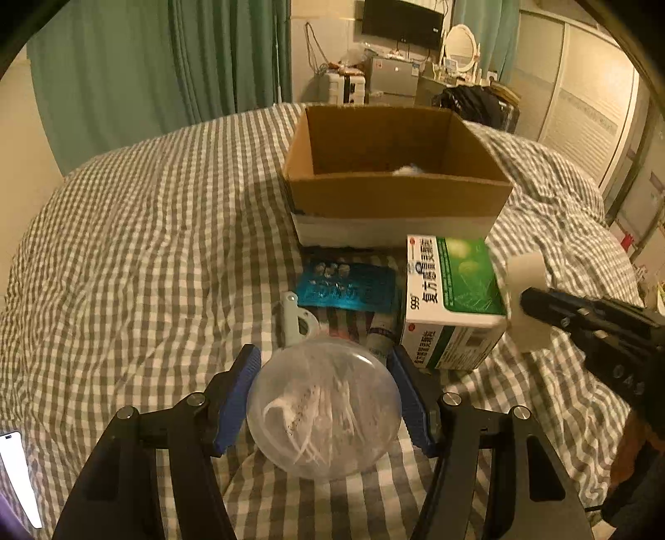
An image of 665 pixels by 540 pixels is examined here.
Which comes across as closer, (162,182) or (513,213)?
(513,213)

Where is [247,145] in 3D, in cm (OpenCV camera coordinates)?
(-14.3, -26.6, 42.4)

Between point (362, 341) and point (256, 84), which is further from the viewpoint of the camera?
point (256, 84)

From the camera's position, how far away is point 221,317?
9.79 inches

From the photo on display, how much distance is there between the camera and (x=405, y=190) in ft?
0.64

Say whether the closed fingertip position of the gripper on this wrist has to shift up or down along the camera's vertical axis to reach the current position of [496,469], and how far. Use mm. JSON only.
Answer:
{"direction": "down", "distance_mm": 25}

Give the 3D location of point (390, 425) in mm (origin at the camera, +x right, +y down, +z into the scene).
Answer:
(27, 54, 86)

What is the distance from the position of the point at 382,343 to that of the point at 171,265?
26.0cm

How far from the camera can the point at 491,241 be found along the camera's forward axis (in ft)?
0.88

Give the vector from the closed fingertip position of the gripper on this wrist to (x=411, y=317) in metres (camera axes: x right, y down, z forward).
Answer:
(0.058, -0.013, 0.028)

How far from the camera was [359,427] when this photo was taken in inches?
3.32

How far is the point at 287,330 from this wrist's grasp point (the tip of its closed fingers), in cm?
10.2

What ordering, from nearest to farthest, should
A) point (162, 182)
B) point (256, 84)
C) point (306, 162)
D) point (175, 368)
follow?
1. point (175, 368)
2. point (306, 162)
3. point (162, 182)
4. point (256, 84)

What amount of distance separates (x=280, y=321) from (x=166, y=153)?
1.609 feet

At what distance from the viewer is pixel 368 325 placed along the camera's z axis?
0.24m

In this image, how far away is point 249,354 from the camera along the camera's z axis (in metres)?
0.10

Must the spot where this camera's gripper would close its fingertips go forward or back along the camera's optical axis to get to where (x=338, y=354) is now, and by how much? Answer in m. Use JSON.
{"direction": "back", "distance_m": 0.037}

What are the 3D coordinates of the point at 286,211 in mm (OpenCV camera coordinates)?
(-46, -95, 321)

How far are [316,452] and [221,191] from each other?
0.38 meters

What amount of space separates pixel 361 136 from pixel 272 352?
310 mm

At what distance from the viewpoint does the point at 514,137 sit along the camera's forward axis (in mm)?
445

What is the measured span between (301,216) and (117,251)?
0.903 ft

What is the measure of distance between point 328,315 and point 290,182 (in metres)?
0.13

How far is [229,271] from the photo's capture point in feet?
0.88

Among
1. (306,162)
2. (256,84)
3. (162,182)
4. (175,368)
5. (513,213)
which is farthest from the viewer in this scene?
(256,84)

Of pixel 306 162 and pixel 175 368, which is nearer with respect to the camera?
pixel 175 368

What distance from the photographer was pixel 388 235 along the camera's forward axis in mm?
242
